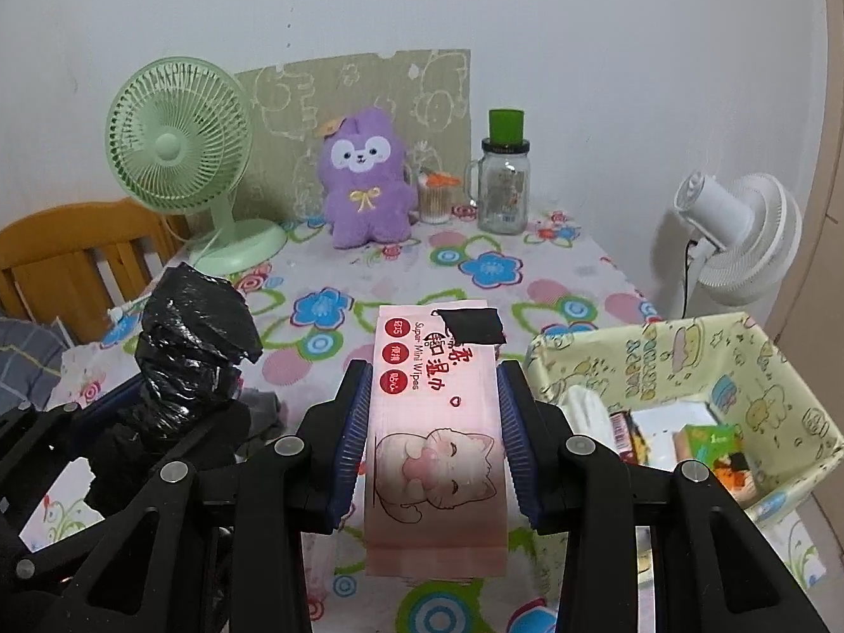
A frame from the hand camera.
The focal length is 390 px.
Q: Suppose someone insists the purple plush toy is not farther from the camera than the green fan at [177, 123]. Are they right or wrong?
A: Wrong
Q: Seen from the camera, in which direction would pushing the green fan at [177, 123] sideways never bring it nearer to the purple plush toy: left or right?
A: Left
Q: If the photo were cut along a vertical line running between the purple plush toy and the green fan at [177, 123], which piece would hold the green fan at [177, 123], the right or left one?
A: Left
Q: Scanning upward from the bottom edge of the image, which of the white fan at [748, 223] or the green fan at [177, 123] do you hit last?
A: The green fan
